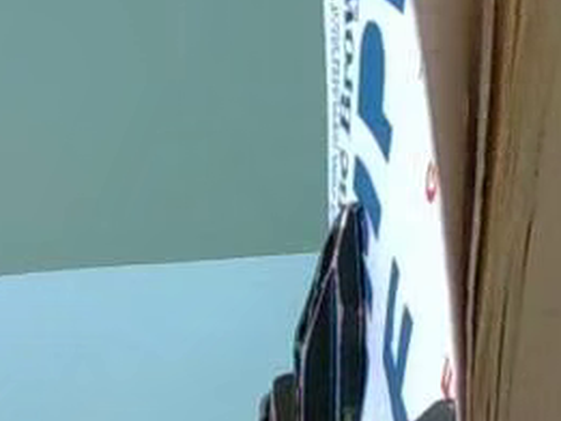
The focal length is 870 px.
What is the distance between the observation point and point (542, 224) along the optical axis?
57 mm

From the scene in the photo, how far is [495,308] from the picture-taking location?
0.192 ft

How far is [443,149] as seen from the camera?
6.1 cm

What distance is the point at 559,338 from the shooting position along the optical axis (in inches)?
2.28

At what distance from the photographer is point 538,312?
58 mm

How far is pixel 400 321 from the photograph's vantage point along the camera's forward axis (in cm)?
15.2

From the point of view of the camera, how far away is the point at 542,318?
58mm

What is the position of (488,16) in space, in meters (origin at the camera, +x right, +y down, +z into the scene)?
(0.014, -0.013, 0.060)

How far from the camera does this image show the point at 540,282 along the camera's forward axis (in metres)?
0.06

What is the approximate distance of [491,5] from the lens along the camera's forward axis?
0.196ft
